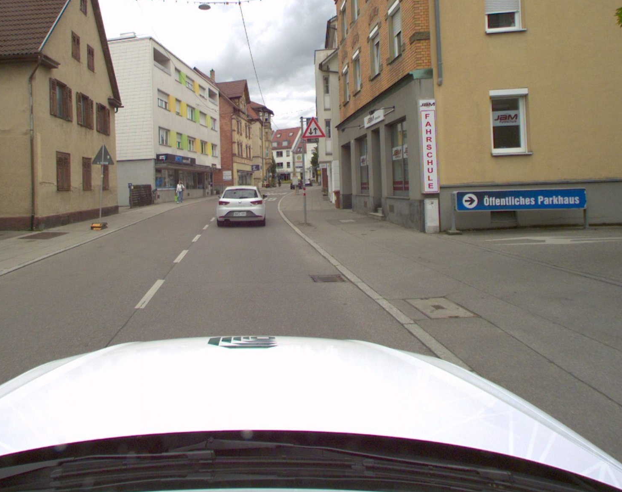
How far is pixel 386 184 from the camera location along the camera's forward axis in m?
14.4

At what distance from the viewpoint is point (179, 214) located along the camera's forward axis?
19.9m

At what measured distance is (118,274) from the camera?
22.0 feet

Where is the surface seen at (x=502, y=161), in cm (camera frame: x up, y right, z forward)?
(228, 495, 1180)

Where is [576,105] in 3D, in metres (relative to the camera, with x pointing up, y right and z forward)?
(3.67, 6.75, 11.66)

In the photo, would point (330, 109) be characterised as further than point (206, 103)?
No

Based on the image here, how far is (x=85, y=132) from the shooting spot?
52.2 feet

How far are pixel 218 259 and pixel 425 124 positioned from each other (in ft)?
22.5

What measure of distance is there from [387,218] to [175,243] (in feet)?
24.2

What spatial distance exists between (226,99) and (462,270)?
51914 millimetres

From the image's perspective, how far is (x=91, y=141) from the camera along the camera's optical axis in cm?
1666

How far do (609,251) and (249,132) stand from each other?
5903 cm

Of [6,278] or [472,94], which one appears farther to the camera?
[472,94]

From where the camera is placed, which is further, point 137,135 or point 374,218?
point 137,135

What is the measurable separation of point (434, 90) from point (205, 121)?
35.3 m

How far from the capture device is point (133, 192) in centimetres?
2562

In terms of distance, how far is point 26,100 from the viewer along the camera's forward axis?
37.9 ft

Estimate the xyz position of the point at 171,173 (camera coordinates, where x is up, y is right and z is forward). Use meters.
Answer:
(6.54, -13.03, 36.28)

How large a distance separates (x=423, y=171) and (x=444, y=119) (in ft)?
4.92

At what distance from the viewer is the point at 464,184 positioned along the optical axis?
11.8 metres

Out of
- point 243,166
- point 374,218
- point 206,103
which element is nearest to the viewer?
point 374,218

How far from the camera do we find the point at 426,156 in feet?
38.0

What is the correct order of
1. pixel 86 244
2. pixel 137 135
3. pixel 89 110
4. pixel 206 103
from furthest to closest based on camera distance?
pixel 206 103
pixel 137 135
pixel 89 110
pixel 86 244
